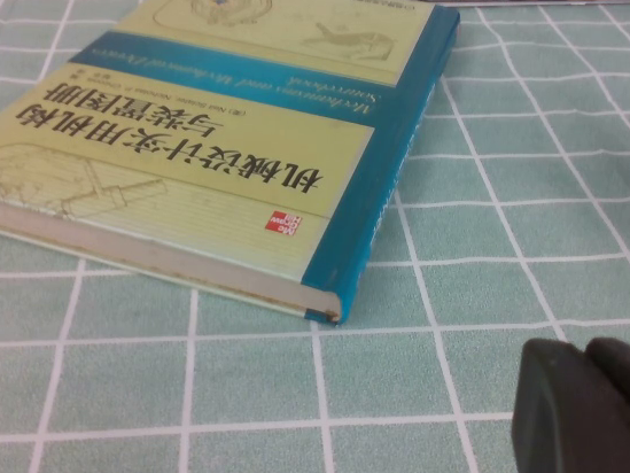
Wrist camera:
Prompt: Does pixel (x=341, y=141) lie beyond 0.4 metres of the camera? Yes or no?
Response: no

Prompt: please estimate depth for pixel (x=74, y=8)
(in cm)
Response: 48.9 centimetres

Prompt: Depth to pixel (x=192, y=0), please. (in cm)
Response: 44.2 centimetres

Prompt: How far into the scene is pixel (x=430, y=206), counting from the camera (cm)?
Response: 34.0 centimetres

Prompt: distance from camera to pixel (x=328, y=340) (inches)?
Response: 10.8 inches

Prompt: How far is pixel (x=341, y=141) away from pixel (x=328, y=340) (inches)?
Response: 4.2 inches

